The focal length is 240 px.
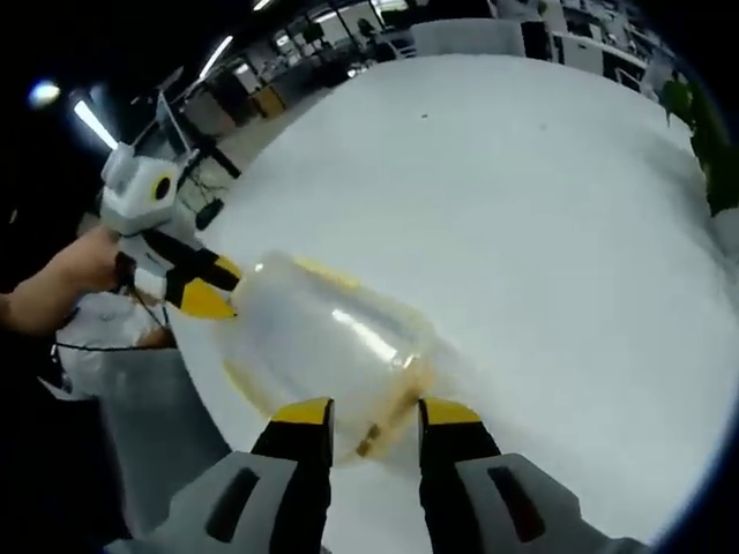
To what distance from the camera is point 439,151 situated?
0.985 feet

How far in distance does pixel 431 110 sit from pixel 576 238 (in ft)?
1.164

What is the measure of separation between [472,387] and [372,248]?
0.173 m

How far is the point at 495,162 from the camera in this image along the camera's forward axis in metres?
0.255

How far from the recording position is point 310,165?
16.43 inches

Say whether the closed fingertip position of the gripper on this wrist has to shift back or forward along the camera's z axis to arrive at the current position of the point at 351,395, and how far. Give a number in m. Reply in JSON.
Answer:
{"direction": "forward", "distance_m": 0.066}

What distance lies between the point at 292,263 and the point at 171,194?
179 mm

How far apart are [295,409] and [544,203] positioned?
0.931 ft

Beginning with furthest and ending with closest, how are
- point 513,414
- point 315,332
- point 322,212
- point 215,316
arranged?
point 322,212 → point 315,332 → point 215,316 → point 513,414

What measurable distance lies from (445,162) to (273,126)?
13.433 ft

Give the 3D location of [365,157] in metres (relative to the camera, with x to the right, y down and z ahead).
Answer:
(-0.012, -0.205, 0.357)

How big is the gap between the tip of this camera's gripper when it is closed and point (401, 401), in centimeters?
6.6

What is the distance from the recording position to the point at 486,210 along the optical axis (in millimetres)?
231

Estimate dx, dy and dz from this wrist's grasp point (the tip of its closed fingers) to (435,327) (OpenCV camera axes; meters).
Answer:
(0.042, -0.019, 0.074)

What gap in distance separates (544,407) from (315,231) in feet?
1.052

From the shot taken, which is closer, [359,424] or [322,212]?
[359,424]

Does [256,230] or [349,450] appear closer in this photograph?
[349,450]

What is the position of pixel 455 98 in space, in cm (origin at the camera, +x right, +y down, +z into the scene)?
(16.6, -37.4, 36.6)

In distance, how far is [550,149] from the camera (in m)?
0.232

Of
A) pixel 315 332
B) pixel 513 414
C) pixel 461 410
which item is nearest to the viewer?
pixel 461 410

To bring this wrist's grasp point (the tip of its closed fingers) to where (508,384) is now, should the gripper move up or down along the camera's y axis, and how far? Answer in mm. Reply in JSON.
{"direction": "down", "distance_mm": 22}

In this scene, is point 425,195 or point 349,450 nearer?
point 349,450

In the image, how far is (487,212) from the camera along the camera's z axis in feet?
0.753

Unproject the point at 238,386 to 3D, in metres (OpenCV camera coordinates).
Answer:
(-0.168, 0.127, 0.254)

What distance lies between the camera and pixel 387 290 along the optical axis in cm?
23.5

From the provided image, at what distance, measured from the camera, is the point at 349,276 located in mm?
259

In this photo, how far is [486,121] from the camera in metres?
0.300
